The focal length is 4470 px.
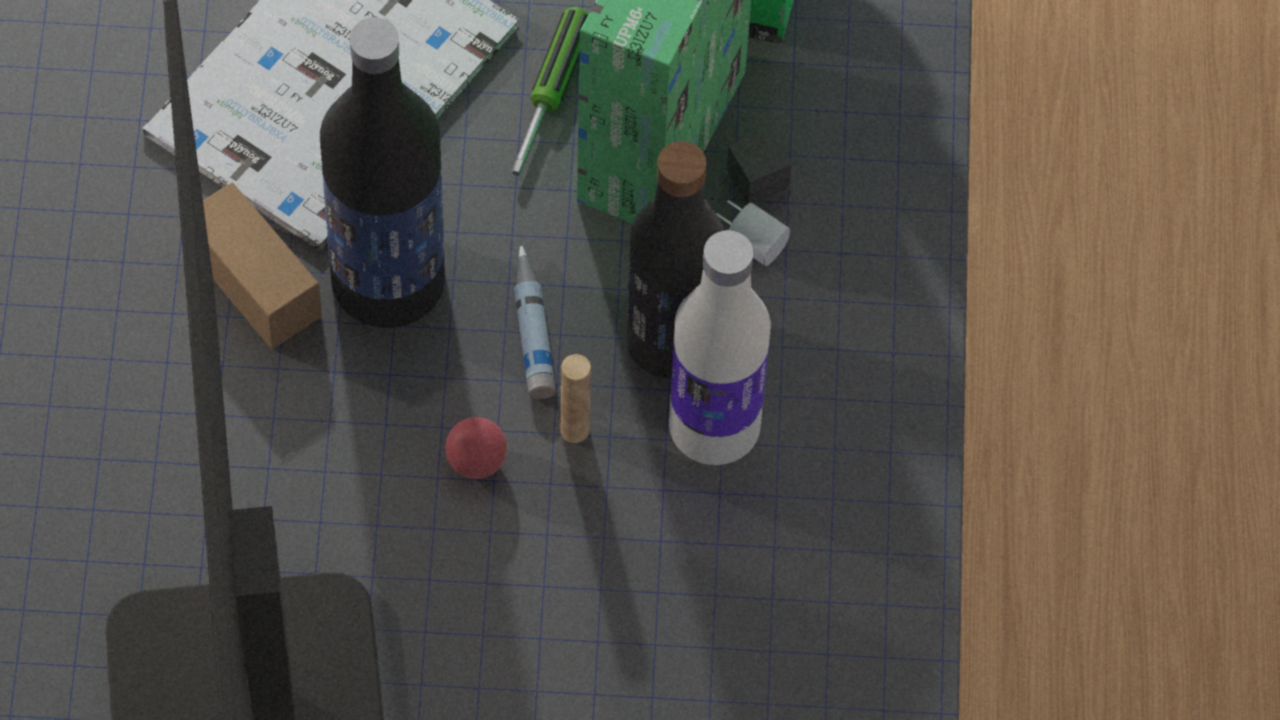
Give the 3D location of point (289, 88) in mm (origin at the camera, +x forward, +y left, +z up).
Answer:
(3030, 238, 184)

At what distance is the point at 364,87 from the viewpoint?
8.970 ft

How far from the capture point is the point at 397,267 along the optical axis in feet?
9.47

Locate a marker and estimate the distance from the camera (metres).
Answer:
[533,331], 2.938 metres

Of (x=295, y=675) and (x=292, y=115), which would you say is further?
(x=292, y=115)

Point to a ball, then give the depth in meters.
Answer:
(476, 448), 2.875 meters

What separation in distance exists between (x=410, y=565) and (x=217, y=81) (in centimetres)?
38.3

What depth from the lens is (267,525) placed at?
2.58m

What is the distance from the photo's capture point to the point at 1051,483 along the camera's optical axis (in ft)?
12.22

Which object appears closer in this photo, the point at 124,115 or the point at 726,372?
the point at 726,372

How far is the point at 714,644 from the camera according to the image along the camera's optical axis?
2.85 metres

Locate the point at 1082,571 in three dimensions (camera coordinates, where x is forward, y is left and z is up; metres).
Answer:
(3.689, -0.366, -0.175)

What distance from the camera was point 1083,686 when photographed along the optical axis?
3.64m

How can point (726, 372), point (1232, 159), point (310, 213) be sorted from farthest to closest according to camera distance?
point (1232, 159) > point (310, 213) > point (726, 372)

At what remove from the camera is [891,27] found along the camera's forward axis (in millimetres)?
3075

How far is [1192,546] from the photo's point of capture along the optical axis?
370.1 cm

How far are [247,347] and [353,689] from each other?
26.1cm

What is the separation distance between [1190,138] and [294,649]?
1.32 meters

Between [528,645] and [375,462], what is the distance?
16.4 cm
